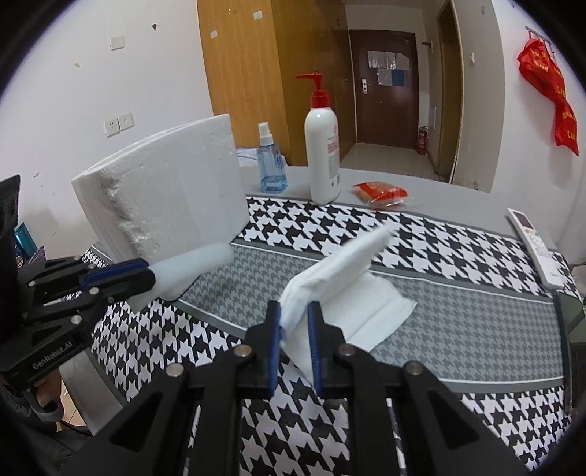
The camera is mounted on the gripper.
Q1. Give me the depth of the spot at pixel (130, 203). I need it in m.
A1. 0.148 metres.

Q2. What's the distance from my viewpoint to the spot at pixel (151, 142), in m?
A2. 0.150 metres.

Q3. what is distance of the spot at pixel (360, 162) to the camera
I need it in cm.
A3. 260.0 centimetres.

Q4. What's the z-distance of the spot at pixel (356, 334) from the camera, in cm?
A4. 16.8 centimetres.

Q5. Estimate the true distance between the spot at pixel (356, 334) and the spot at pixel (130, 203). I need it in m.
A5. 0.216 metres.

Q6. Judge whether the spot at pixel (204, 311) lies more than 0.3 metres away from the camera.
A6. No.

